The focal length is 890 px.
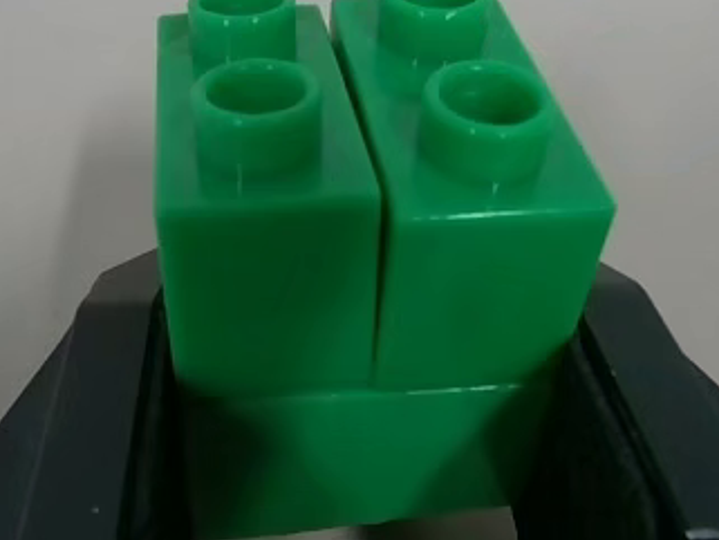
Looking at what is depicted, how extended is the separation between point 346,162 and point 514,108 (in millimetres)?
15

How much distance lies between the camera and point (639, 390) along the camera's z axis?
68 millimetres

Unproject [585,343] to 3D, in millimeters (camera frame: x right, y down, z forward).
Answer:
(18, 6, 74)

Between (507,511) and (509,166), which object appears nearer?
(509,166)

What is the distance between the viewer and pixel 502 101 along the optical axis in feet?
0.24

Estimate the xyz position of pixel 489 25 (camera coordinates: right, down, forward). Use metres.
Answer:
(0.012, -0.023, 0.085)

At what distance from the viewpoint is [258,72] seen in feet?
0.23

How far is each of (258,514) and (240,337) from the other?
0.074 ft

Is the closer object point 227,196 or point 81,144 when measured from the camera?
point 227,196

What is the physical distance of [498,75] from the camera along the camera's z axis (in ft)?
0.23

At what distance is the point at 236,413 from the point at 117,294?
1.5 centimetres

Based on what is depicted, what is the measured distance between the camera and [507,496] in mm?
85

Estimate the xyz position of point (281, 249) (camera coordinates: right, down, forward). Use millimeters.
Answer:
(-6, -2, 65)

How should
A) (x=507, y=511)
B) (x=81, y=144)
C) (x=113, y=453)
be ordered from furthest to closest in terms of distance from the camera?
(x=81, y=144)
(x=507, y=511)
(x=113, y=453)

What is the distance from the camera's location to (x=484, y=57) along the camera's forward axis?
0.08m

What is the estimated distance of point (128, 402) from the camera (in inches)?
2.53

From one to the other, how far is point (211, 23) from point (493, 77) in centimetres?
2.5

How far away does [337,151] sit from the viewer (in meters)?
0.07

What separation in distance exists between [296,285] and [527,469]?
0.03 metres

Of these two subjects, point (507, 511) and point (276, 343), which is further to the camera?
point (507, 511)

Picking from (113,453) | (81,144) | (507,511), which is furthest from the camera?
(81,144)

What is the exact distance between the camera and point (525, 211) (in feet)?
0.22

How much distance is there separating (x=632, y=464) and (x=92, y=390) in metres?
0.04
